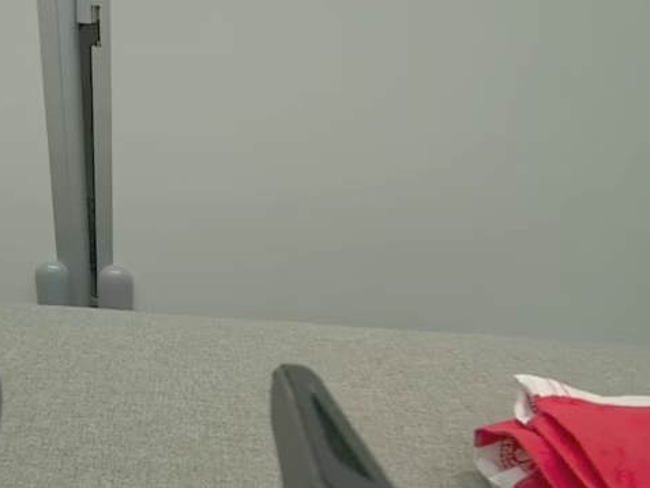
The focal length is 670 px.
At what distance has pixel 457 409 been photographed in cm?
33.5

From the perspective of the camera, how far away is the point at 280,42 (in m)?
0.632

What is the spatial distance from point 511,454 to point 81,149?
520 mm

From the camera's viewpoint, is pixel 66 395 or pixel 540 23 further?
pixel 540 23

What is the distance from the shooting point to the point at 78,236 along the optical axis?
681mm

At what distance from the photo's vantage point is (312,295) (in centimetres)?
73.1

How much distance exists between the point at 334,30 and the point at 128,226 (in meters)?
0.264

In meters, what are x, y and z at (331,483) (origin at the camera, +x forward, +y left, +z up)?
(0.082, -0.001, -0.029)

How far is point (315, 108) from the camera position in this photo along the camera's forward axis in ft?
2.157

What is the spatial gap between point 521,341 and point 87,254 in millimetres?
452

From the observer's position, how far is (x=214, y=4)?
61.1 centimetres

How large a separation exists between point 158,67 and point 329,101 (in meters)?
0.158

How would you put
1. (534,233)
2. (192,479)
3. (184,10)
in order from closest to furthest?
(192,479) < (184,10) < (534,233)

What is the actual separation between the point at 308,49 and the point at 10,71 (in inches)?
10.85

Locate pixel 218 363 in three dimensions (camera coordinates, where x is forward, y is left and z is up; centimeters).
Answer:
(34.2, 5.3, -6.1)

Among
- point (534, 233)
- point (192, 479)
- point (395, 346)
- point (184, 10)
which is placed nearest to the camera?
point (192, 479)

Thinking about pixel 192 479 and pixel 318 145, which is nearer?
pixel 192 479

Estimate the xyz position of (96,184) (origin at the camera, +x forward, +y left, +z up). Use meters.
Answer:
(0.663, 0.228, 0.064)

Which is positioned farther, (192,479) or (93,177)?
(93,177)

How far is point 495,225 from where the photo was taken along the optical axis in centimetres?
72.4

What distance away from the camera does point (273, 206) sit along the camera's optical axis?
68.8 centimetres

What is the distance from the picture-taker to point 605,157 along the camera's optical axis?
710 millimetres

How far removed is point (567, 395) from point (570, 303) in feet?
1.649
